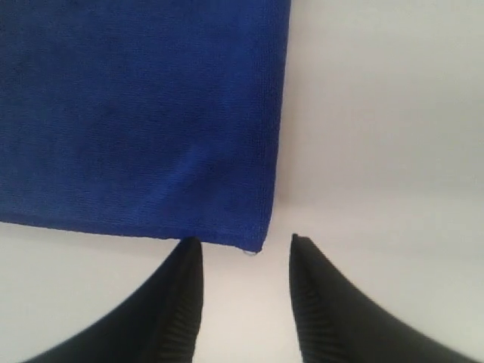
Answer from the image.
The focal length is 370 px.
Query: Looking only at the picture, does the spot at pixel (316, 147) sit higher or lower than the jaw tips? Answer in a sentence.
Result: The spot at pixel (316, 147) is higher in the picture.
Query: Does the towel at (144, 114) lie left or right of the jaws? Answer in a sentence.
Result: Measured against the claw, the towel at (144, 114) lies left.
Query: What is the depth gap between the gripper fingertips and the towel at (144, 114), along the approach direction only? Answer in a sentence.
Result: Ignoring sideways offset, the towel at (144, 114) is ahead of the fingertips along the approach axis by 8.7 cm.
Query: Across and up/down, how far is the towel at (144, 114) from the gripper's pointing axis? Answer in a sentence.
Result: The sideways and vertical offset from the gripper's axis to the towel at (144, 114) is 5.1 cm to the left and 2.9 cm up.
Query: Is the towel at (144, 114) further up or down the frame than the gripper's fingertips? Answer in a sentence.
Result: The towel at (144, 114) is further up in the frame.
